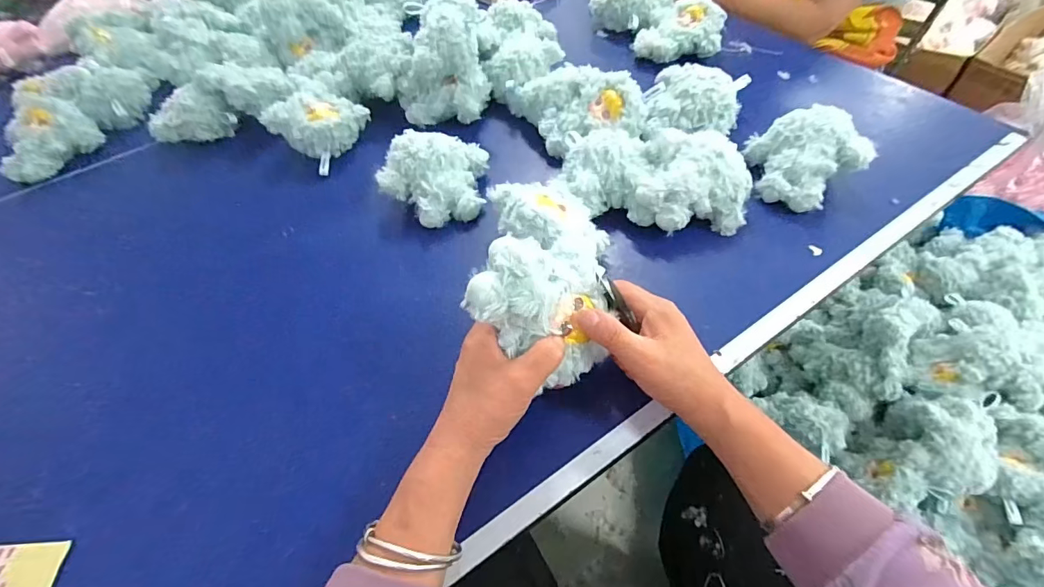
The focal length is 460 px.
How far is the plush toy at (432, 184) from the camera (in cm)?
55.0
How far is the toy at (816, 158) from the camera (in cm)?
52.8
